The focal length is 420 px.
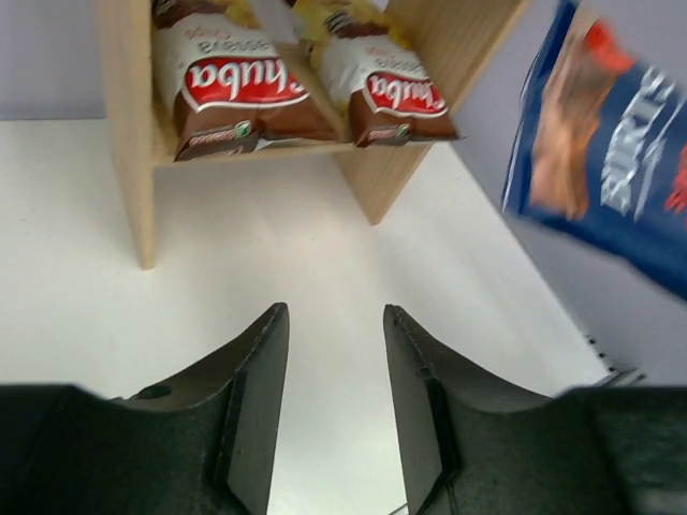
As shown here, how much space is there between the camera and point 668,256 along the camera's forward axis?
0.216m

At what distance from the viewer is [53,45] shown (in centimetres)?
57.5

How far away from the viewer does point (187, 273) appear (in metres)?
0.586

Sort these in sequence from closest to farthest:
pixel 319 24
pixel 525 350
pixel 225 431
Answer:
pixel 225 431
pixel 319 24
pixel 525 350

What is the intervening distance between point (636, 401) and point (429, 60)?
604 millimetres

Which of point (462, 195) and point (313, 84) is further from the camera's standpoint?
point (462, 195)

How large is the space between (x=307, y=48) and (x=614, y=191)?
465 millimetres

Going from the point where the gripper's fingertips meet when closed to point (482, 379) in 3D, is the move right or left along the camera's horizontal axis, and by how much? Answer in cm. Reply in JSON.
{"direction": "right", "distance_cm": 2.9}

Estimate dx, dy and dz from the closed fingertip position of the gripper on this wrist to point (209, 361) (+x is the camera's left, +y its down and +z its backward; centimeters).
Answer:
(2.8, 0.3, 5.6)

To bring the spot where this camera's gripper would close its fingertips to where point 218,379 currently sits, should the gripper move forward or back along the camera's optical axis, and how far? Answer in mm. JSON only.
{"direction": "back", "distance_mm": 68}

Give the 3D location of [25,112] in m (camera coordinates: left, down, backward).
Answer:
(0.484, -0.226, -0.626)

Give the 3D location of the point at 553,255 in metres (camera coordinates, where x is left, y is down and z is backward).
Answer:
(-0.452, -0.012, -0.904)

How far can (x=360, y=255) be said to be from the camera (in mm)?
714

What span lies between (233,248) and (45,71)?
368 mm

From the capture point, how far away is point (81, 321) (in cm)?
50.5

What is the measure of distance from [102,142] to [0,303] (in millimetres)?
291

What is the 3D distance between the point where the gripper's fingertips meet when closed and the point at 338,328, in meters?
0.481

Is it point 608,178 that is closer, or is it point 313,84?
point 608,178

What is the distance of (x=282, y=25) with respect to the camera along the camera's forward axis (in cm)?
57.6

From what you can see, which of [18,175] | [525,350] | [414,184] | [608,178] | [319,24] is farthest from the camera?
[414,184]

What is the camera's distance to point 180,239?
611 millimetres

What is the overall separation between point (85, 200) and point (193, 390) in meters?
0.630

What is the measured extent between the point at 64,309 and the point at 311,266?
335 mm

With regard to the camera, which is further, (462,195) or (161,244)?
(462,195)

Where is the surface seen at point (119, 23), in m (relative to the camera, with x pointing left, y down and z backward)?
(0.177, -0.187, -0.324)

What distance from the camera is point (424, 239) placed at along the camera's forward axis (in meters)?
0.790

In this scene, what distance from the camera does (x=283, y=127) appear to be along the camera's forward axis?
430 millimetres
